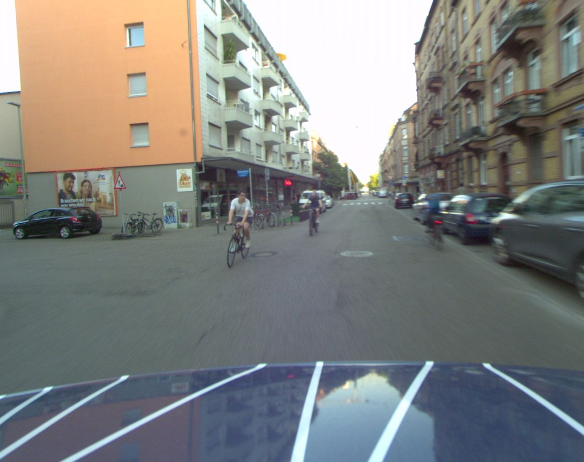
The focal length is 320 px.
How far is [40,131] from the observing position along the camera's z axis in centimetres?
1967

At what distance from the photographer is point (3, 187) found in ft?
81.0

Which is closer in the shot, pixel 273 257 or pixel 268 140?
pixel 273 257

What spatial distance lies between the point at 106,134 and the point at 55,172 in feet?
11.2

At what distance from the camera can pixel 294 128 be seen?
1419 inches

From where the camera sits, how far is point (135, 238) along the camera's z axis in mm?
15203

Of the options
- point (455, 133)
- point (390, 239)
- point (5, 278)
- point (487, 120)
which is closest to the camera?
point (5, 278)

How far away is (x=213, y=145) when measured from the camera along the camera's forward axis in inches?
752

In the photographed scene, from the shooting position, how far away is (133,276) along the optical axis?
25.9 ft

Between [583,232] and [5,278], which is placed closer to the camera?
[583,232]

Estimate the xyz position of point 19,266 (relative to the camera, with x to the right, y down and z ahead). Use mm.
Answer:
(-7605, 920, 10064)

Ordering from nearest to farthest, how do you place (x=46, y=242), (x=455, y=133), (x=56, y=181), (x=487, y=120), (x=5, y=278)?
(x=5, y=278) < (x=46, y=242) < (x=487, y=120) < (x=56, y=181) < (x=455, y=133)

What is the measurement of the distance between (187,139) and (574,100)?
17.1m

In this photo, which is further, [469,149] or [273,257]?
[469,149]

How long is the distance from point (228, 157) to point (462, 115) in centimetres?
1731

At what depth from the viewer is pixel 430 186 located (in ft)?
114

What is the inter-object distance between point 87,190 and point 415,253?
18.6 meters

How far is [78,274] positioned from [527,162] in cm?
1699

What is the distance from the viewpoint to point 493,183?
1763cm

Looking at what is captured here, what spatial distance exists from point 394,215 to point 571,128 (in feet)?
39.6

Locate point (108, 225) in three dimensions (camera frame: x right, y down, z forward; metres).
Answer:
(-10.20, -0.42, 19.48)

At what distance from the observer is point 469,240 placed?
8278 millimetres

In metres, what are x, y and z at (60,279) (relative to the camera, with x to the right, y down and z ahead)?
(-5.19, 1.04, 8.06)
